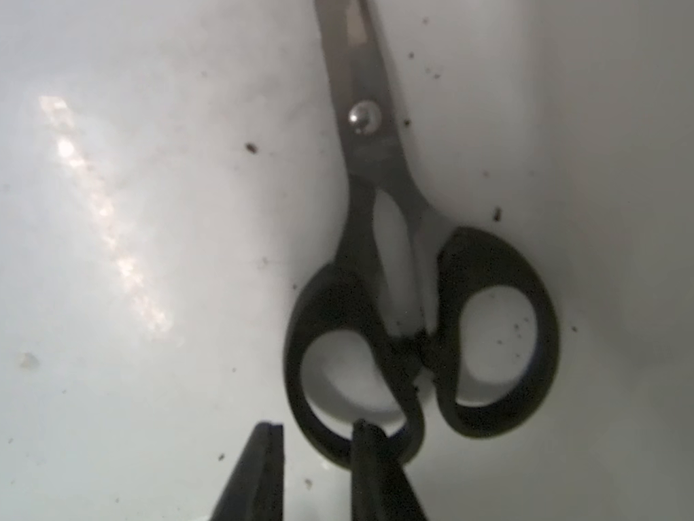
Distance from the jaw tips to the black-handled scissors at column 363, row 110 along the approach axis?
17 mm

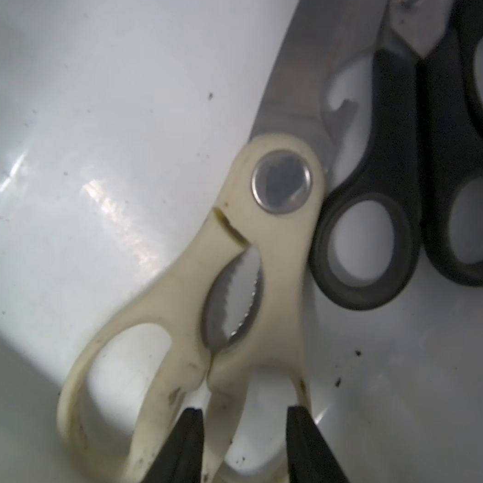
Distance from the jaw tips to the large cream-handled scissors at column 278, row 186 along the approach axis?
23 mm

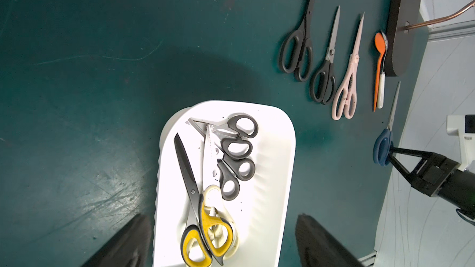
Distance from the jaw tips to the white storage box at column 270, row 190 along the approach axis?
119 mm

